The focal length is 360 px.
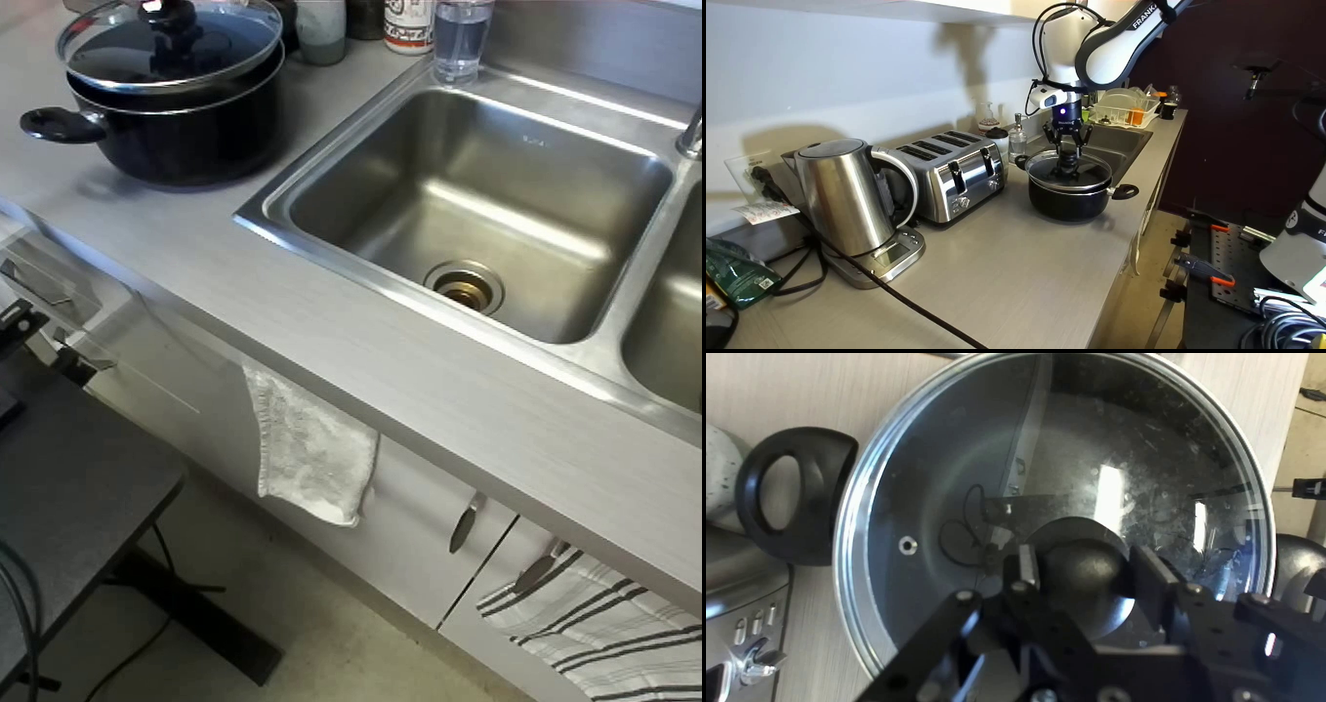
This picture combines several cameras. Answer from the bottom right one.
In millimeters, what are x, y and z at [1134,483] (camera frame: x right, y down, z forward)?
(69, -27, 208)

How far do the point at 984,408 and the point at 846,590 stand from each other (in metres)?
0.127

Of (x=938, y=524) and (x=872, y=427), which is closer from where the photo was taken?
(x=938, y=524)

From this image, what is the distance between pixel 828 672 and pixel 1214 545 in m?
0.328

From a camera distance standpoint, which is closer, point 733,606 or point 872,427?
point 733,606

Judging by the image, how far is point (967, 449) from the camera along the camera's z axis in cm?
20.3

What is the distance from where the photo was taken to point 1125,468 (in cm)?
20.7

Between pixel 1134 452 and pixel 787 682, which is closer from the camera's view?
pixel 1134 452

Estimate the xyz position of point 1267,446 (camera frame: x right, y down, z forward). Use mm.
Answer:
(238, -78, 339)

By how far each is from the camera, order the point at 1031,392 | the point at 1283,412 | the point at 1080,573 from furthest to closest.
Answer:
the point at 1283,412, the point at 1031,392, the point at 1080,573

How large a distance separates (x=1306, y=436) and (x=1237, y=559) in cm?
152.2

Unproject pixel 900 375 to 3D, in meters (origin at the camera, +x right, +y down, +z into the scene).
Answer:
(-0.099, -0.131, 0.302)

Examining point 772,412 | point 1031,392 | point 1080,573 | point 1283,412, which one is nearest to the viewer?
point 1080,573

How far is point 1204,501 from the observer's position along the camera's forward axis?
21.0cm

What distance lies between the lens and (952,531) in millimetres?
209

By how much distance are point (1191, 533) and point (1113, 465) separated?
0.205 feet

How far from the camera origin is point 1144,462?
0.679ft

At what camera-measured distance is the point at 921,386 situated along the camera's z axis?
0.621 feet

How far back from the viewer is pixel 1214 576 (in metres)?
0.213

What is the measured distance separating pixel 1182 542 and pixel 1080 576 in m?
0.092

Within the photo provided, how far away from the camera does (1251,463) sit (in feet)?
0.659

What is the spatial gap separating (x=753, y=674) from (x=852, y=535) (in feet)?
0.446

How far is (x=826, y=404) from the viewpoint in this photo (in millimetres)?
299
